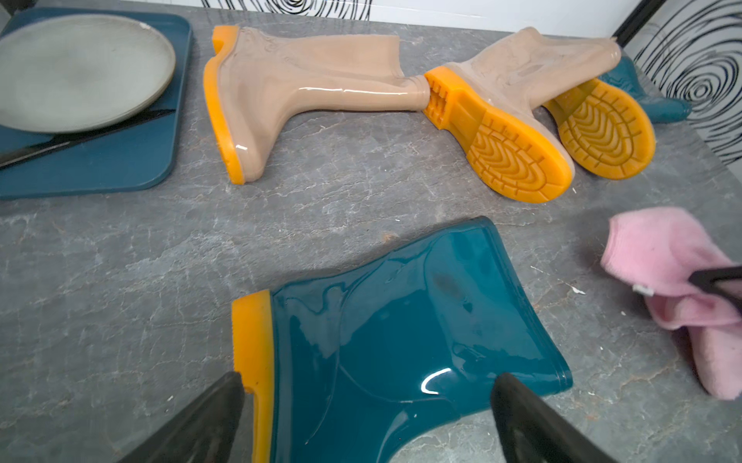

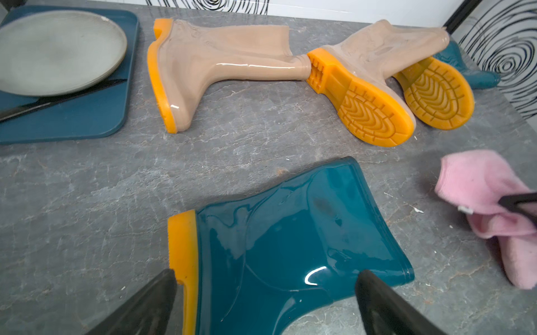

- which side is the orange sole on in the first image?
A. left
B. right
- B
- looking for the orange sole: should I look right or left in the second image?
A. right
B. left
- A
